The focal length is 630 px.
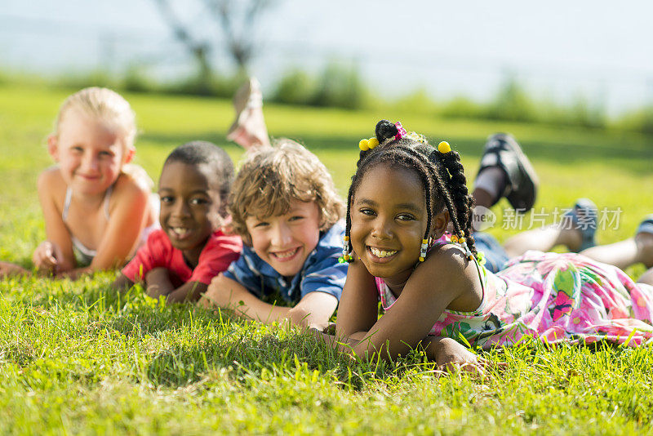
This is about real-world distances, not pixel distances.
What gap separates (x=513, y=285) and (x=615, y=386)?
793 mm

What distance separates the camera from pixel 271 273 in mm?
3881

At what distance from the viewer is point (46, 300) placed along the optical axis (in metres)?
3.63

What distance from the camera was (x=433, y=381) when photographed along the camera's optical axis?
8.81 feet

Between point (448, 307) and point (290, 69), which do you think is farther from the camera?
point (290, 69)

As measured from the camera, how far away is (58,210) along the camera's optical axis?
4.91 metres

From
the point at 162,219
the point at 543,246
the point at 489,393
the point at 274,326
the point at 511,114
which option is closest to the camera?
the point at 489,393

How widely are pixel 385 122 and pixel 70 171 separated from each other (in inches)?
103

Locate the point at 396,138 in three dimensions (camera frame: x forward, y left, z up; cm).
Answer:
(297, -33, 37)

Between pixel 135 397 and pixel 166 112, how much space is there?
16.8m

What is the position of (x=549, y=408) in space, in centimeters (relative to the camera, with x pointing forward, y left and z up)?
(250, -88, -75)

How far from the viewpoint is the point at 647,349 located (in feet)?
10.1

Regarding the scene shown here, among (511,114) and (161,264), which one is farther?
(511,114)

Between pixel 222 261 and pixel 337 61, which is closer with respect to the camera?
pixel 222 261

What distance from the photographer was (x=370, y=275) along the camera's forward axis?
10.2 ft

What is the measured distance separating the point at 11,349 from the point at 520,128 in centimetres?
2104

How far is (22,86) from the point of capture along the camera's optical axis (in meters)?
23.5

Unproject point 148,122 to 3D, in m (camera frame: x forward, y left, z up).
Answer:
(15.30, 4.30, 2.30)

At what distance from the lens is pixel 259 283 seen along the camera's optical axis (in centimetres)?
398

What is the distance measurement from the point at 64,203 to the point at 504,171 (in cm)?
345

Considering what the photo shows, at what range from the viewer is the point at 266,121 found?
60.2 ft

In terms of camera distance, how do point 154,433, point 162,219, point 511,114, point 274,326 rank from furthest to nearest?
1. point 511,114
2. point 162,219
3. point 274,326
4. point 154,433

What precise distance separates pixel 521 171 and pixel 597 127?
2112cm
